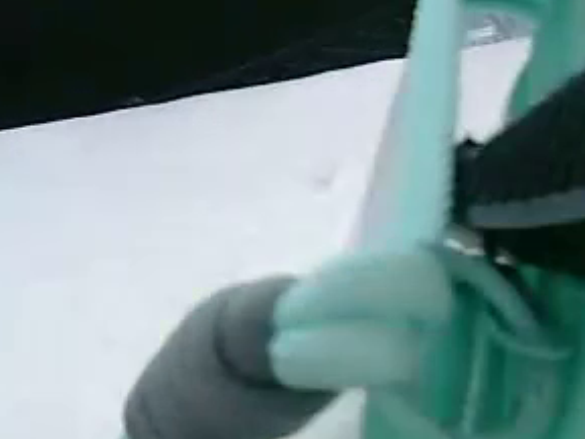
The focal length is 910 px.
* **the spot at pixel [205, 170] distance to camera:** 0.467m
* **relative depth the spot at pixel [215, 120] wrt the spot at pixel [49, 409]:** 0.150m
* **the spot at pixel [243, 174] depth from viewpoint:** 0.462m
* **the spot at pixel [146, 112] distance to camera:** 0.512m
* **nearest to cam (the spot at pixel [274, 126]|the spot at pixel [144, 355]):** the spot at pixel [144, 355]
